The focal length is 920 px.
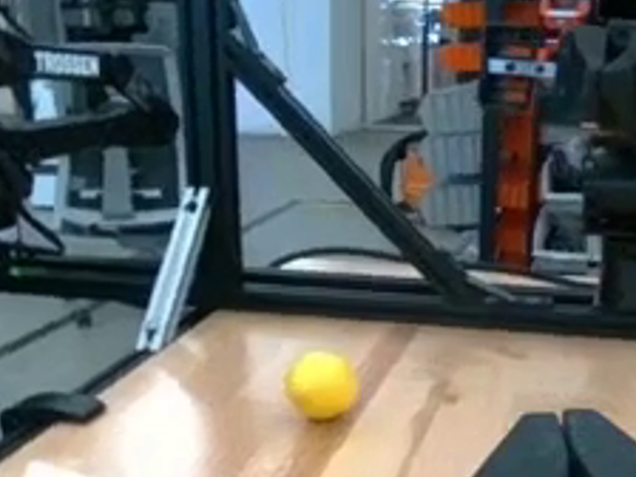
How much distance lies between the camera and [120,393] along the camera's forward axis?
0.65 m

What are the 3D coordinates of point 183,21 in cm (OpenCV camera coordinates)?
(-10.3, -17.2, 77.4)

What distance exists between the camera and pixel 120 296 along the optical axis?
86.5cm

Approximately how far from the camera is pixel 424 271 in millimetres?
769

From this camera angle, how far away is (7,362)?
305.0 centimetres

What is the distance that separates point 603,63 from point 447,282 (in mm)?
274

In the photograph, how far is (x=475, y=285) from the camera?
0.76m

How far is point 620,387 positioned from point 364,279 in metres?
0.28

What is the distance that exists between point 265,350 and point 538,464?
646 mm

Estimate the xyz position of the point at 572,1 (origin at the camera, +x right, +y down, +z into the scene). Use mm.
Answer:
(670, -622, 2382)

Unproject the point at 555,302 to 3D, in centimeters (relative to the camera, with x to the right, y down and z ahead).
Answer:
(20.3, 5.5, 76.6)

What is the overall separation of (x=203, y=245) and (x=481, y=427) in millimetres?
328

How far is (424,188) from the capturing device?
288.8cm

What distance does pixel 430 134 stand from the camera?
2.84m

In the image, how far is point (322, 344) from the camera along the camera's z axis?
2.406 feet

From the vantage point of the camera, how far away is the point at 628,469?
81 millimetres
